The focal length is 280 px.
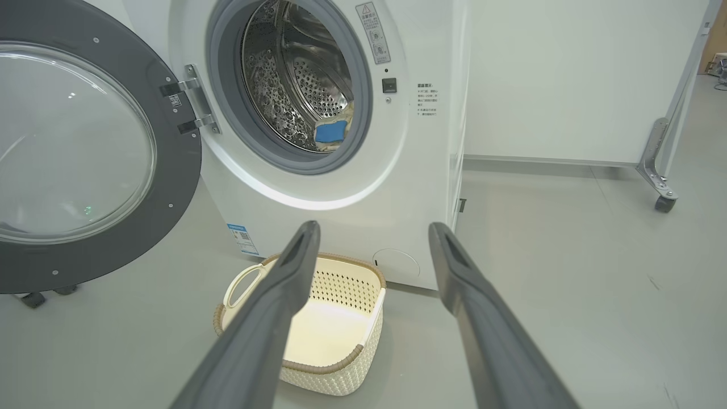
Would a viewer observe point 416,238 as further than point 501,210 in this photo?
No

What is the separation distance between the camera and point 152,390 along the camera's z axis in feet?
1.77

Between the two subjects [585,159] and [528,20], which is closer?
[528,20]

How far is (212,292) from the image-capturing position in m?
0.75

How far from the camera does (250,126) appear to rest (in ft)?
1.91

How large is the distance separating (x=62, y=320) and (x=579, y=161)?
1644 millimetres

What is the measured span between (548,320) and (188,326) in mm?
814

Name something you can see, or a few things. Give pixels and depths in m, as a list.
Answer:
- hinge (199, 97): 0.553 m

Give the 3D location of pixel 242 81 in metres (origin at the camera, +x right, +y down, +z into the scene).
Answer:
(-0.241, -0.290, 0.569)

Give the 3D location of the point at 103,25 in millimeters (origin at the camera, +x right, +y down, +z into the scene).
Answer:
(-390, -299, 402)

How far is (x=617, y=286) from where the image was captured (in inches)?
24.54

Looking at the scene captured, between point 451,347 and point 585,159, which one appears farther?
point 585,159

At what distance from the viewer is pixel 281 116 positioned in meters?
0.64

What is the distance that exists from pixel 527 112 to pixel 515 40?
0.22 meters

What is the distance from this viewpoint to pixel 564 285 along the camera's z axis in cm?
64.6

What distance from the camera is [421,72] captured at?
38.6 centimetres

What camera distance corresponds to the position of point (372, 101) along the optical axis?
45.0cm
